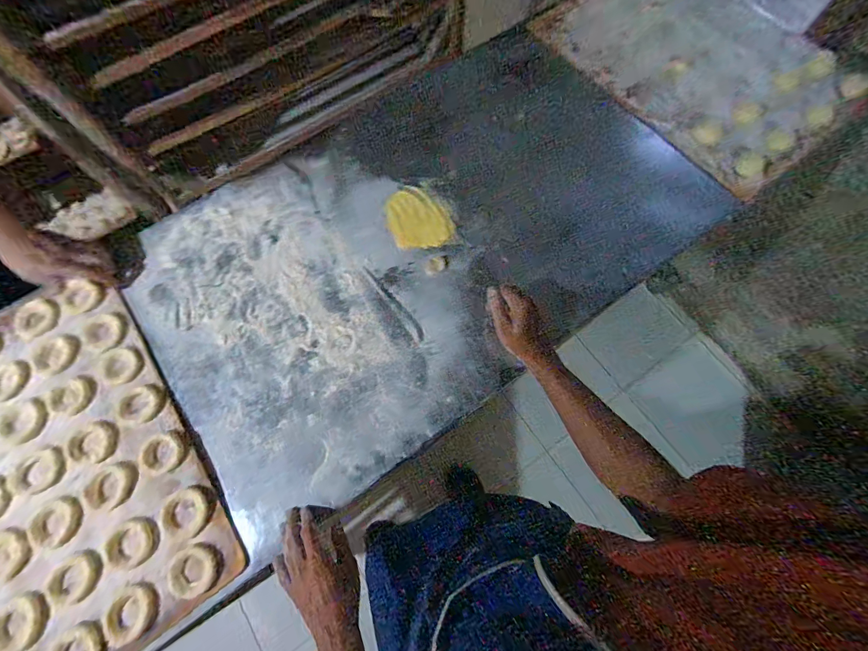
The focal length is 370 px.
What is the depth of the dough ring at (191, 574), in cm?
49.8
